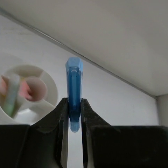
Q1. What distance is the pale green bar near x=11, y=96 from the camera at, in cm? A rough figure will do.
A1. 30

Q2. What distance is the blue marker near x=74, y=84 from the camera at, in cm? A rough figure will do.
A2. 11

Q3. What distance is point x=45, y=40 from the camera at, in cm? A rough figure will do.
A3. 52

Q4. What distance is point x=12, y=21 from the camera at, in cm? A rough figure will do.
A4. 46

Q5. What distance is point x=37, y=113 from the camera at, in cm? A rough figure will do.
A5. 38

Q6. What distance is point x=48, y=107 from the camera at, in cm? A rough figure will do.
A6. 36

